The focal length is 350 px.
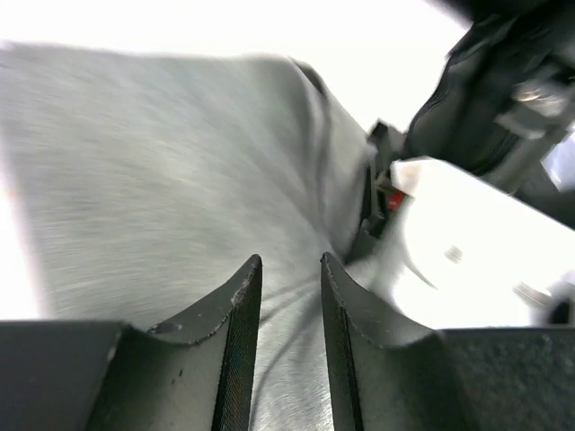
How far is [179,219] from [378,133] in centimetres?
13.3

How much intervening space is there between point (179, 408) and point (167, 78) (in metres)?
0.219

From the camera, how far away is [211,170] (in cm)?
22.9

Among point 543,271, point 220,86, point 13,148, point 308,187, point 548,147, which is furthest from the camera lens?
point 308,187

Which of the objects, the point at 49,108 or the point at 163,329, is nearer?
the point at 163,329

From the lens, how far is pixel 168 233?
0.206 m

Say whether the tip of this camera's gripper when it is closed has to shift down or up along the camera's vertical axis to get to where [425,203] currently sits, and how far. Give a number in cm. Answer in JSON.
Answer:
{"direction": "up", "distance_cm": 2.3}

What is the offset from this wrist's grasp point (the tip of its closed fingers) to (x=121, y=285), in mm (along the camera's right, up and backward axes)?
(-90, -18, -38)

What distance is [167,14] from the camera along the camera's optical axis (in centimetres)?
23.6

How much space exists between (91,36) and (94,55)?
0.49 inches

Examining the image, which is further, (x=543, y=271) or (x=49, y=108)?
(x=49, y=108)

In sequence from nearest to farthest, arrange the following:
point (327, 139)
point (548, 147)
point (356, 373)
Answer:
point (356, 373), point (548, 147), point (327, 139)

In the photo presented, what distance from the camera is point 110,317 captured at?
0.594 ft

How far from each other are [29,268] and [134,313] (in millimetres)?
54

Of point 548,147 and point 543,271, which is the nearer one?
point 543,271

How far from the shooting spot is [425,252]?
10.0 centimetres

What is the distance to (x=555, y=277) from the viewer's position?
0.096 m

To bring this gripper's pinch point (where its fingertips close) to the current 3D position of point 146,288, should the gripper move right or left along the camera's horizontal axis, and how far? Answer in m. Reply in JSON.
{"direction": "left", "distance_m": 0.079}

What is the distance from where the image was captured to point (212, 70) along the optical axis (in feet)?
0.805

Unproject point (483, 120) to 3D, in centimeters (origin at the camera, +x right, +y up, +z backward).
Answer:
(8.2, 4.1, -15.0)

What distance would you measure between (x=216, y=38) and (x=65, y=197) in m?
0.152

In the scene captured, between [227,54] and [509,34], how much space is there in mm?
183

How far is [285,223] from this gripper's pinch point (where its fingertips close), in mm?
101

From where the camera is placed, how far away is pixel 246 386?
10.5 cm

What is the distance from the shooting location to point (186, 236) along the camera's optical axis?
0.211m

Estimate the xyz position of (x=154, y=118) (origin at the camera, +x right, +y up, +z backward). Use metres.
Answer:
(-0.085, 0.061, -0.217)

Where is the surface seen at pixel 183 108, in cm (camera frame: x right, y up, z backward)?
(-7.1, 7.1, -22.8)
